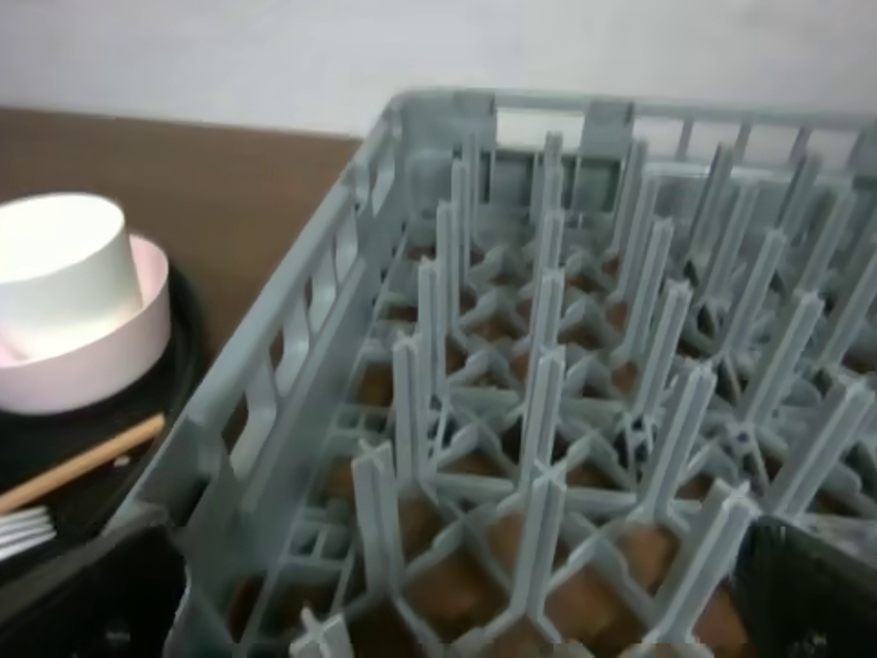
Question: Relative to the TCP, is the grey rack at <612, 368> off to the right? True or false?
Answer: True

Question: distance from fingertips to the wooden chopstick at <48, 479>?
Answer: Around 25.6 centimetres

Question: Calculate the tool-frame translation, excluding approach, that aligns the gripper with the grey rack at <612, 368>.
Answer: Right: 8.5 centimetres; down: 8.9 centimetres

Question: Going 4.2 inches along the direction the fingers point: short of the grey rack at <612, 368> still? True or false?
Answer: True

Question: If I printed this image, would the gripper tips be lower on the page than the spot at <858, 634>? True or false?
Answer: False

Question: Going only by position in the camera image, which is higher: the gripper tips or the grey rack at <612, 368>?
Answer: The grey rack at <612, 368>

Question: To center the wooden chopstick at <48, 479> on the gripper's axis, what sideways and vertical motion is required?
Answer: Left: 18.8 centimetres; down: 10.2 centimetres

